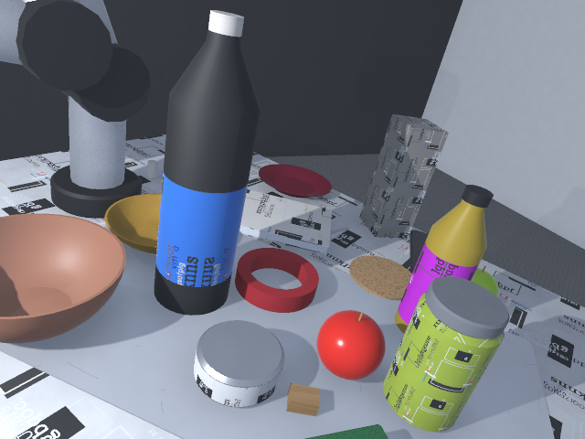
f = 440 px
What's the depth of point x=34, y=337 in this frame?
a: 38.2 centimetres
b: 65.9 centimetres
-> a: 38.2 centimetres
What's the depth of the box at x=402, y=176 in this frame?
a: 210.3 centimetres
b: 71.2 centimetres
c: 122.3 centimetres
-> b: 71.2 centimetres
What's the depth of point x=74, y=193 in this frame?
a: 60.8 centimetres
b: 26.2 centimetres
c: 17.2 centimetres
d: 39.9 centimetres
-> a: 60.8 centimetres
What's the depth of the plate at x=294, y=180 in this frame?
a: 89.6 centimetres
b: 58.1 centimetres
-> a: 89.6 centimetres
